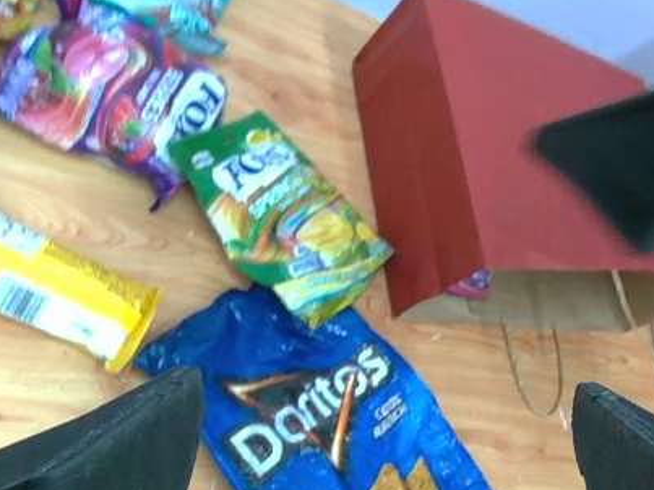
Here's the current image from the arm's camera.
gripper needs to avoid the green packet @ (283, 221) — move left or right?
right

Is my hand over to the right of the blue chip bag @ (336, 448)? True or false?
true

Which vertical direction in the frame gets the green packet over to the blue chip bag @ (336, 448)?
down

